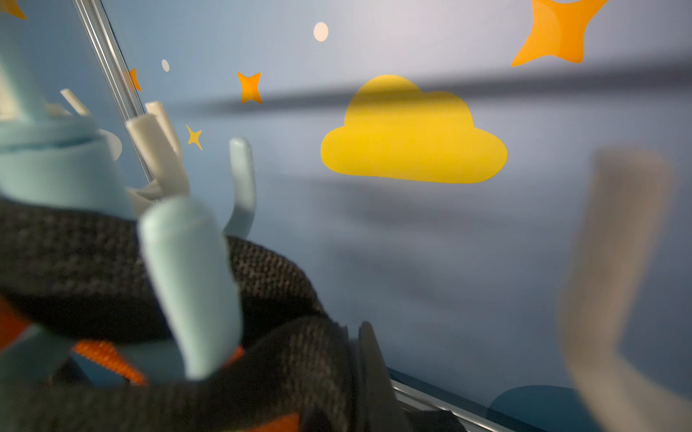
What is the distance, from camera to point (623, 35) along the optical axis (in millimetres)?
221

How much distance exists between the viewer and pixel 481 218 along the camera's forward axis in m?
0.34

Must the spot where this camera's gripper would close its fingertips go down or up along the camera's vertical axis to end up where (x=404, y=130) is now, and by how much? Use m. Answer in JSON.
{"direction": "up", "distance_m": 0.149}

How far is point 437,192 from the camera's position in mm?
345

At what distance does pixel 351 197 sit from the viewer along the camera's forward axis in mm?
408

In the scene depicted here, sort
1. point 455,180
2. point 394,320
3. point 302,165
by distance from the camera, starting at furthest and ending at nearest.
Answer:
point 394,320 > point 302,165 > point 455,180

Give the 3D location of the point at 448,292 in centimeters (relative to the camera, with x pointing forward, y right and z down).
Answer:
(40.1, 17.2, 13.1)

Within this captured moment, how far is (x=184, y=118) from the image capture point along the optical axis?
0.50 m

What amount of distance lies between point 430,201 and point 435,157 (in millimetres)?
62

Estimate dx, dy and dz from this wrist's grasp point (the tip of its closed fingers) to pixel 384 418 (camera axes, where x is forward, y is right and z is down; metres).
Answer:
(-0.036, 0.005, -0.003)

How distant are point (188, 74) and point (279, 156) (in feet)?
0.73

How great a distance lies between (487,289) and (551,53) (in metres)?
0.29

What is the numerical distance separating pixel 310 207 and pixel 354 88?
20.9cm

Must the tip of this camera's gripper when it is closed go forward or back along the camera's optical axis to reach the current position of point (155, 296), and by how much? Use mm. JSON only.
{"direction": "back", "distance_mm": 34}

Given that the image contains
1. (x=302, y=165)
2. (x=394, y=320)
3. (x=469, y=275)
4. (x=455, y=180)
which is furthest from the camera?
(x=394, y=320)

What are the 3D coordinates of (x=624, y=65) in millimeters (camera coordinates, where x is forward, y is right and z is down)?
(227, 263, -125)

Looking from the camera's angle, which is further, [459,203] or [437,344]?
[437,344]

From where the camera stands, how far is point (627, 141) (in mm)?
246

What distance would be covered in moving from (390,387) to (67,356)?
0.08m

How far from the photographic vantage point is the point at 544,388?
38.8 cm

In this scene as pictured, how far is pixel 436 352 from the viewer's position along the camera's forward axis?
0.46 m

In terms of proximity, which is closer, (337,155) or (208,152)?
(337,155)

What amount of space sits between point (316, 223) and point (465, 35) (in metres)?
0.34

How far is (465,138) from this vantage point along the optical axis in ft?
0.99

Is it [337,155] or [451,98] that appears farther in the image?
[337,155]

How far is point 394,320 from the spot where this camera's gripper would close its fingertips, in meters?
0.42

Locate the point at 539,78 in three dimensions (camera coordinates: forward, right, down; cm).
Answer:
(25.4, 20.4, -12.7)
